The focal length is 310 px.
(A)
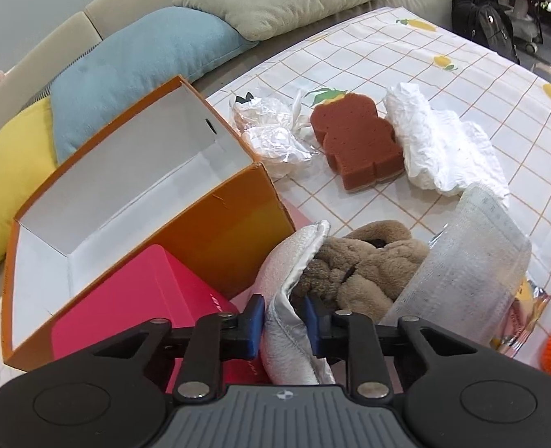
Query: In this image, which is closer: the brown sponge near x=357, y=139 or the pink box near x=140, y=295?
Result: The pink box is in front.
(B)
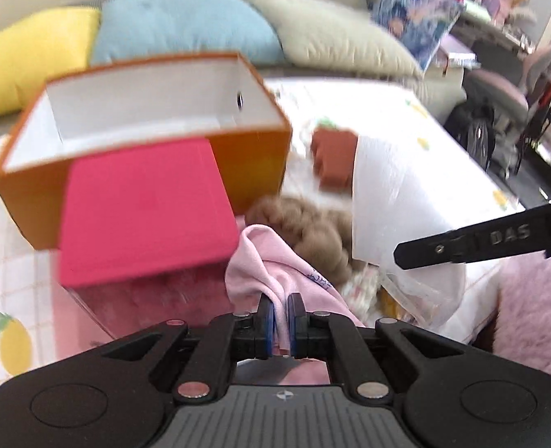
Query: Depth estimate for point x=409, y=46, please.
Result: I'd estimate 83.3 centimetres.
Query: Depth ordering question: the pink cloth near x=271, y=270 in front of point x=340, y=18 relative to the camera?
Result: yes
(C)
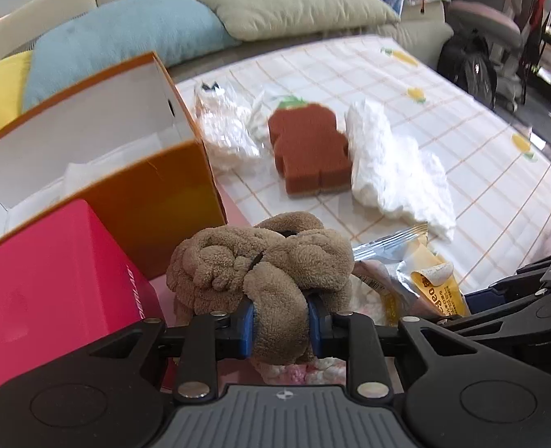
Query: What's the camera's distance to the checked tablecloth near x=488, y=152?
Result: I'd estimate 34.4 centimetres.
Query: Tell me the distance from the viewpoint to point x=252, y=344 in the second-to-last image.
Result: Close to 9.4 centimetres.
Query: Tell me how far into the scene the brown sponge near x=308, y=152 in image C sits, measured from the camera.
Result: The camera is 29.5 centimetres from the brown sponge near x=308, y=152 in image C.
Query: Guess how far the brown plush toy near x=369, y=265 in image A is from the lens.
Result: 17.6 centimetres or so.
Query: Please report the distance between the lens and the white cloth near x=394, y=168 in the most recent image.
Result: 27.9 centimetres from the camera.
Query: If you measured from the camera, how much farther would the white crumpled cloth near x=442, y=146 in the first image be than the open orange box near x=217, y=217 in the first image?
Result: 5.8 centimetres farther.
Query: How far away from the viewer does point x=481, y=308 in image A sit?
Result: 14.4 centimetres or so.
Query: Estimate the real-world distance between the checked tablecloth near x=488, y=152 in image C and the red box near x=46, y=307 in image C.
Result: Close to 49.2 centimetres.
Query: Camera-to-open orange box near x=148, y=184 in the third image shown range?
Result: 18.5 centimetres from the camera.
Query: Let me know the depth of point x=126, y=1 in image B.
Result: The camera is 57.5 centimetres from point x=126, y=1 in image B.
